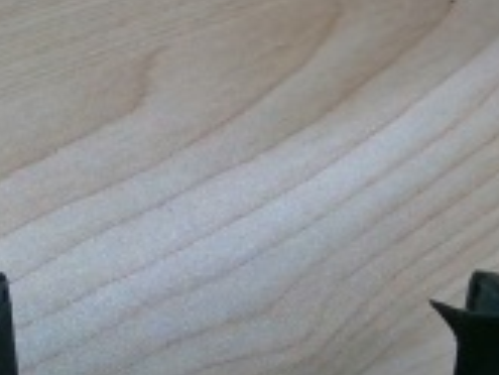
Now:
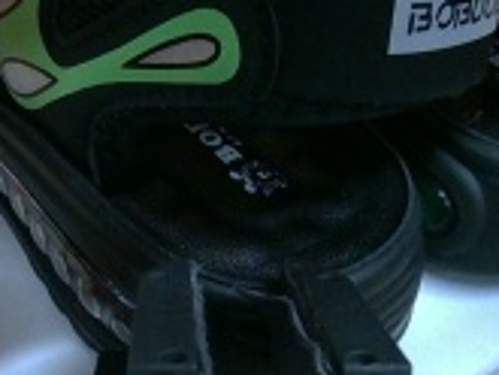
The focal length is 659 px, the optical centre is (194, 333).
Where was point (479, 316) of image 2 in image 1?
out of view
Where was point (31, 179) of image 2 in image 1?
out of view
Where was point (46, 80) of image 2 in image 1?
out of view
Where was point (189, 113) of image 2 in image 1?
out of view
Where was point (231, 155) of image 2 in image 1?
out of view
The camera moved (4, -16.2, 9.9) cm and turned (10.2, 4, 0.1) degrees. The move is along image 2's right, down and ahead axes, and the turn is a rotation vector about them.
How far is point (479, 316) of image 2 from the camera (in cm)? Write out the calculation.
Same point in image 1: out of view, so can't triangulate
Depth ≈ 14.8 cm
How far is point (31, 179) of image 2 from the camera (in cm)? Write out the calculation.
Same point in image 1: out of view, so can't triangulate
Depth ≈ 11.3 cm
